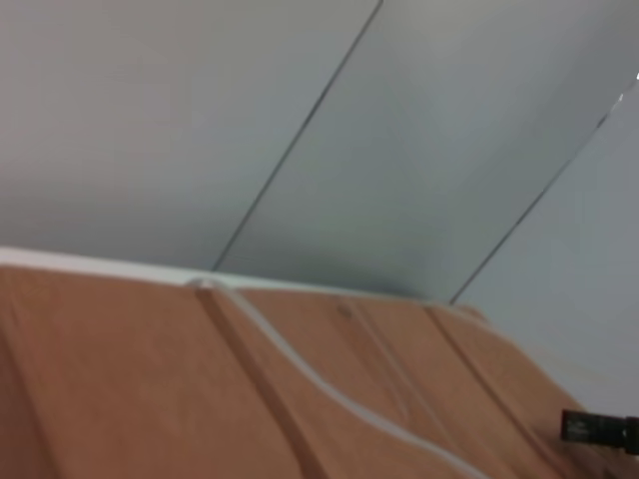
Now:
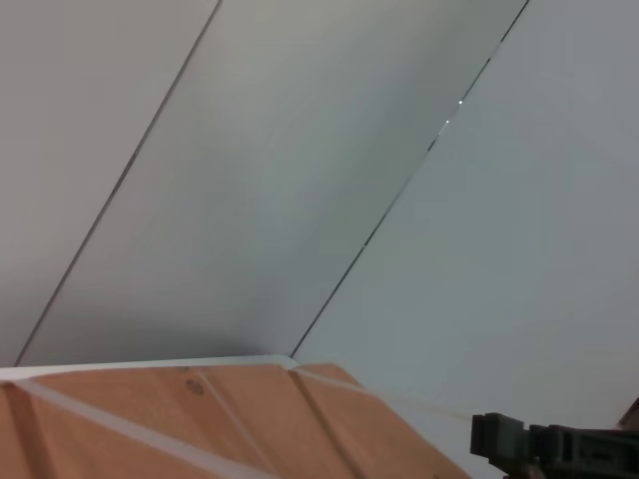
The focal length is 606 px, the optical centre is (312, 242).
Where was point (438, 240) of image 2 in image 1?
[623, 197]
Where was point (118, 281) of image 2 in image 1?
[298, 214]
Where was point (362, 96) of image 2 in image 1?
[553, 38]
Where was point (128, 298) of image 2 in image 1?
[305, 231]
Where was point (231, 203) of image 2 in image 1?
[407, 145]
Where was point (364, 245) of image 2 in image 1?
[538, 200]
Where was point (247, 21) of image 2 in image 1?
out of view
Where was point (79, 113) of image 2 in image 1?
[281, 49]
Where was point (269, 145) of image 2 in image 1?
[450, 87]
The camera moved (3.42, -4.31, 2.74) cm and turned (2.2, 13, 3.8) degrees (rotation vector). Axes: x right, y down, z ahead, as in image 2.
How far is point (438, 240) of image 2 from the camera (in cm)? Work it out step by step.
In image 1: (623, 197)
Lens distortion: small
With the camera's turn undone = (623, 197) rotated by (-2.2, -13, -3.8) degrees = (462, 209)
Disparity in y = 209 − 240 = -31 px
Pixels from centre = 209 − 242 = -33 px
Depth = (focal length × move down − pixels from centre × move ahead) ÷ disparity = (606 × (-4.31) − (-33) × 2.74) ÷ (-31) = (-2611.86 − (-90.42)) ÷ (-31) = -2521.44 ÷ (-31) = 81.3 cm
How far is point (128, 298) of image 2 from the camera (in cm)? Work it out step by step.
In image 1: (305, 231)
Lens distortion: small
With the camera's turn undone = (305, 231) rotated by (-2.2, -13, -3.8) degrees = (165, 260)
Disparity in y = 260 − 298 = -38 px
Pixels from centre = 260 − 242 = 18 px
Depth = (focal length × move down − pixels from centre × move ahead) ÷ disparity = (606 × (-4.31) − 18 × 2.74) ÷ (-38) = (-2611.86 − 49.32) ÷ (-38) = -2661.18 ÷ (-38) = 70.0 cm
